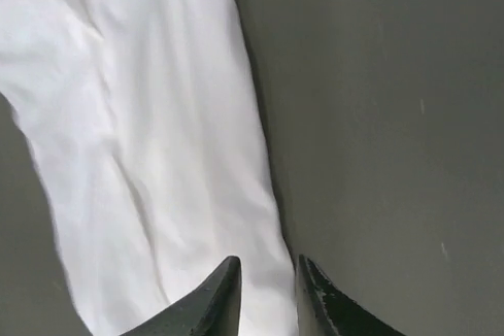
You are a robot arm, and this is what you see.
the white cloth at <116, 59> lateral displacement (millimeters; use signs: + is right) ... -104
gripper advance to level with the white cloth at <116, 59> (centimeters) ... 17.0
